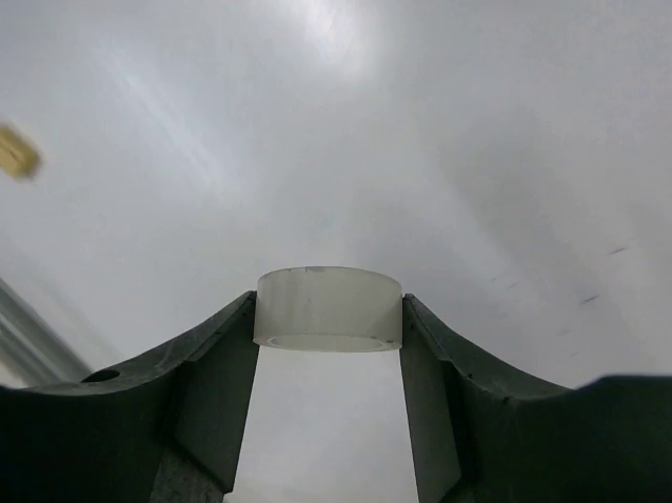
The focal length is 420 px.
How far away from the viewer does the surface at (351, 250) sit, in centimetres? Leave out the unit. 28.8
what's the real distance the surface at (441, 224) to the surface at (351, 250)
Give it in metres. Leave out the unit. 0.064
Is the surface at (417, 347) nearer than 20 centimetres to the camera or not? yes
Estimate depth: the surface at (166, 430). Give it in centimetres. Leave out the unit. 7.3
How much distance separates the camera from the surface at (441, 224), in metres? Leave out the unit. 0.271
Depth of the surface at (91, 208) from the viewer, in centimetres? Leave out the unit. 30.9
